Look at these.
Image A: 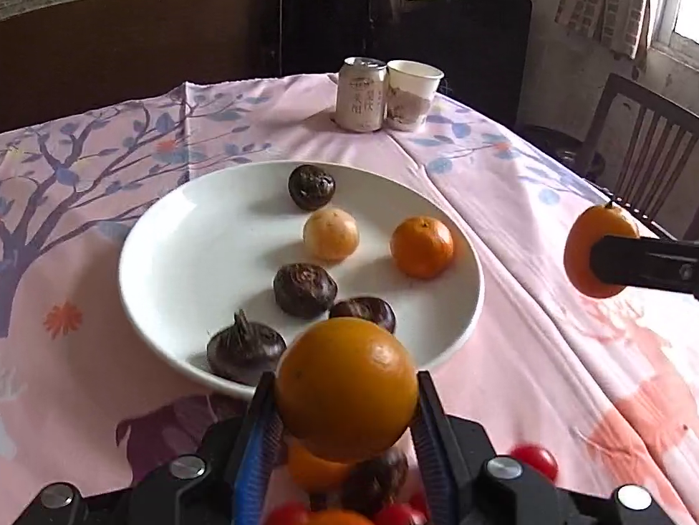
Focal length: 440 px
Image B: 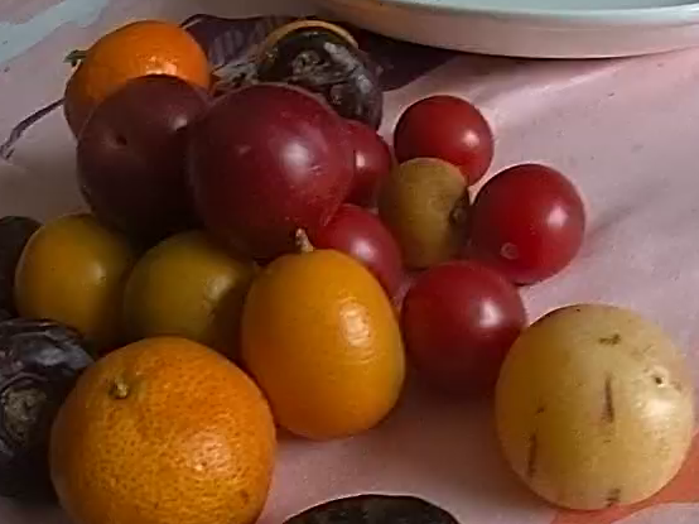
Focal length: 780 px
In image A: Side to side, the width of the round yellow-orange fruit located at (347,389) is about 35 millimeters.
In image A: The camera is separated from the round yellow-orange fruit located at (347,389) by 95 millimeters.
